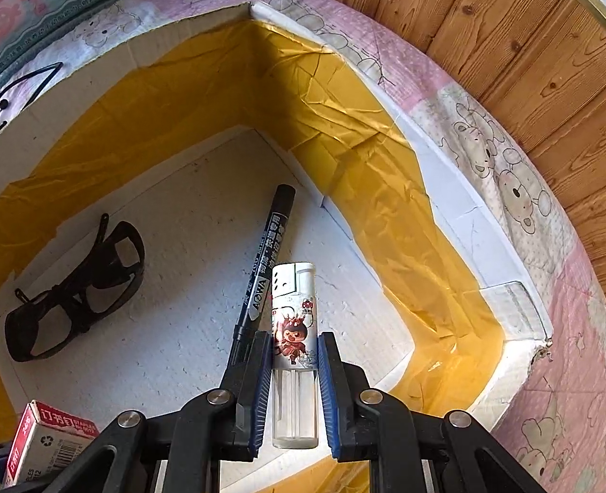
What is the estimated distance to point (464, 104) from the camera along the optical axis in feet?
0.904

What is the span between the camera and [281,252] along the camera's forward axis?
0.664 feet

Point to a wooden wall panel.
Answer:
(557, 59)

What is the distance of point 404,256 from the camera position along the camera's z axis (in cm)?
15.7

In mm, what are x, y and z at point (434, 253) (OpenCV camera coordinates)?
(64, 3, 133)

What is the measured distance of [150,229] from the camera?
0.637 feet

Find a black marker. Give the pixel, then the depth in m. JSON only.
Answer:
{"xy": [267, 256], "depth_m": 0.187}

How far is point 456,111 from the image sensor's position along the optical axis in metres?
0.273

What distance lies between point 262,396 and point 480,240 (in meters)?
0.098

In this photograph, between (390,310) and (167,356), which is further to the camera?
(390,310)

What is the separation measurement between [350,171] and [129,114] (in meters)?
0.134

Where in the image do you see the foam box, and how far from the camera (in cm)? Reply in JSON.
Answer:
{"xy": [461, 189], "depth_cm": 9.9}

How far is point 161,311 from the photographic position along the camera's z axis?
18.0cm

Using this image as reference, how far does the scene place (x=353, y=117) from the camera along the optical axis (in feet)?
0.411

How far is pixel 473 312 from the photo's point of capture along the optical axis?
0.124m

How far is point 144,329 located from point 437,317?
188 mm

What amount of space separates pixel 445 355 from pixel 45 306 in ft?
0.856

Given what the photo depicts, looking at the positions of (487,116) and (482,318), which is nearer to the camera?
(482,318)

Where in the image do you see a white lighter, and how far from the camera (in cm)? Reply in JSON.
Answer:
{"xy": [293, 313], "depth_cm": 12.0}

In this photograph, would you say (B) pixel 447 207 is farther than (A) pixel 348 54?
No

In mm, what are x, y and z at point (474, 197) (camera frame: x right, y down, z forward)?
(64, -19, 96)

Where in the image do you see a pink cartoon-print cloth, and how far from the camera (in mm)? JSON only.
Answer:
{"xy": [533, 227], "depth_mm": 248}

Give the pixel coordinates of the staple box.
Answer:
(49, 443)
